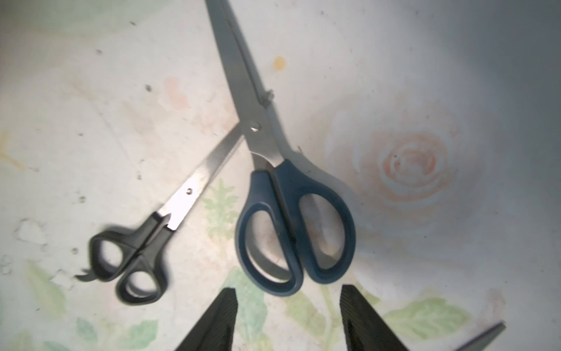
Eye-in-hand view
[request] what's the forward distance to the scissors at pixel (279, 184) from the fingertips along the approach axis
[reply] Approx. 3.5 cm
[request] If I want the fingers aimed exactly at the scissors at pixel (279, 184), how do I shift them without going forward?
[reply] Left: 0.2 cm and up: 3.6 cm
